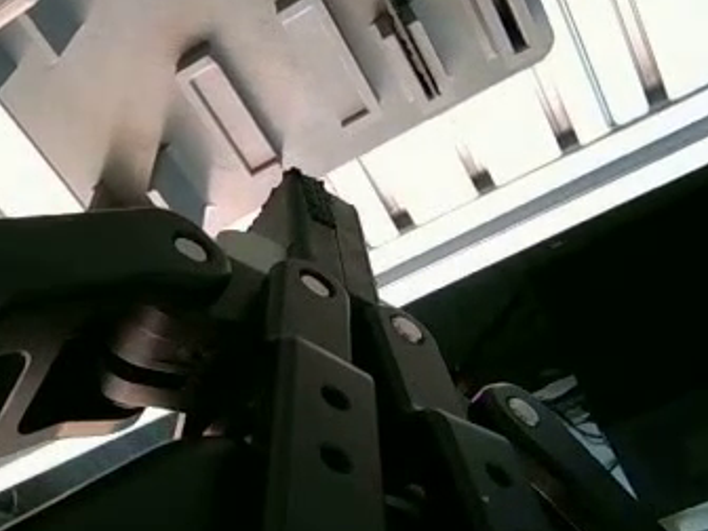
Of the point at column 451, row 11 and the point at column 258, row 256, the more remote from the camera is the point at column 451, row 11.
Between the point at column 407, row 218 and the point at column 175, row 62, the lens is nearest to the point at column 175, row 62.
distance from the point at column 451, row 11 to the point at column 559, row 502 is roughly 26.1 cm
